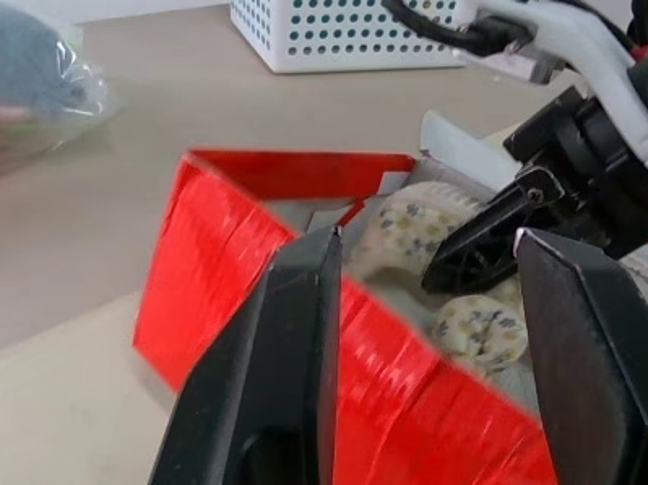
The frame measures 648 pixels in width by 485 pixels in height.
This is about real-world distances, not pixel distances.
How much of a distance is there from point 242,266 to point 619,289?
0.559ft

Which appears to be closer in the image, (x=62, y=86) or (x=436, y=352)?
(x=436, y=352)

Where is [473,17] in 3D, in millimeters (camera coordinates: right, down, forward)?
(54, -83, 228)

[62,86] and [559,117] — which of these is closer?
[559,117]

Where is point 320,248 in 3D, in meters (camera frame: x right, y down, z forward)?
(0.000, 0.001, 0.087)

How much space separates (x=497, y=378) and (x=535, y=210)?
7.0 cm

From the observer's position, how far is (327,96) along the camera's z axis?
0.561 metres

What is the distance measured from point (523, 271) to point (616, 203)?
160 mm

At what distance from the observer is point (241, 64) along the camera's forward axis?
61.4 centimetres

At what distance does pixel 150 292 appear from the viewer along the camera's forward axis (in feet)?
0.897

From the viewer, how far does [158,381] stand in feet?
0.940

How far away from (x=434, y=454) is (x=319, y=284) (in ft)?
0.398

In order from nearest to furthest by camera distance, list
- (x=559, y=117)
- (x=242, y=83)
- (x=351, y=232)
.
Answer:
(x=559, y=117) → (x=351, y=232) → (x=242, y=83)

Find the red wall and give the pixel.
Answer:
[349,347]

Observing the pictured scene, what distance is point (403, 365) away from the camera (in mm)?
185

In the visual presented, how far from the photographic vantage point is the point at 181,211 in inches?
9.99

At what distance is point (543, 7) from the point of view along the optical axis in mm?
223

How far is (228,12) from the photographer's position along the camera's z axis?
0.732 m
